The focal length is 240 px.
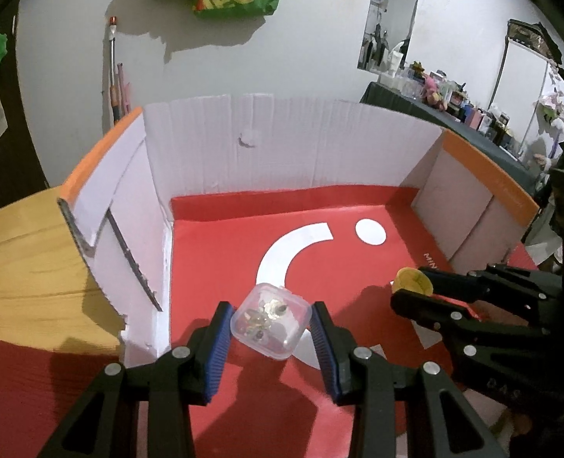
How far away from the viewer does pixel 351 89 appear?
126.5cm

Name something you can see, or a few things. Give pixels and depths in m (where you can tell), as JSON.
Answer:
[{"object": "wall", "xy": [309, 37]}, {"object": "small clear plastic box", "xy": [268, 326]}, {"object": "wooden table", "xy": [18, 270]}, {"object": "cardboard box", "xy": [231, 250], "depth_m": 0.186}, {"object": "yellow cap", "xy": [412, 281], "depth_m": 0.150}, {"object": "cluttered shelf", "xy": [465, 110]}]

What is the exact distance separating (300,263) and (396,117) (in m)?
0.163

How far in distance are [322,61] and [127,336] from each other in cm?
147.7

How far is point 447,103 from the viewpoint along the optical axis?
1.000 metres

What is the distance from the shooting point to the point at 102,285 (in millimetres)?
70

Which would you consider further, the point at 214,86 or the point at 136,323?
the point at 214,86

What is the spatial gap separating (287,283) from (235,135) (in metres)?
0.117

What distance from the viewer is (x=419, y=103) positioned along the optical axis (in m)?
1.016

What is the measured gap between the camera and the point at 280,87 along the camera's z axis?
1167mm

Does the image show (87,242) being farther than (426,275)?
No

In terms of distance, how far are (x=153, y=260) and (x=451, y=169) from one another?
0.283 meters

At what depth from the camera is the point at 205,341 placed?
3.04 inches

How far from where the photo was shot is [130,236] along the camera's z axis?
0.103 meters

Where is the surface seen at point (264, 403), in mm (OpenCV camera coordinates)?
(-9, 97, 107)

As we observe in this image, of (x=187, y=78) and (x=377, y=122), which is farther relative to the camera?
(x=187, y=78)

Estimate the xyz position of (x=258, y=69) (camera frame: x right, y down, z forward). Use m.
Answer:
(-0.116, -0.862, 1.071)

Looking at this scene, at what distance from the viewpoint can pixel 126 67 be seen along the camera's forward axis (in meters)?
0.830
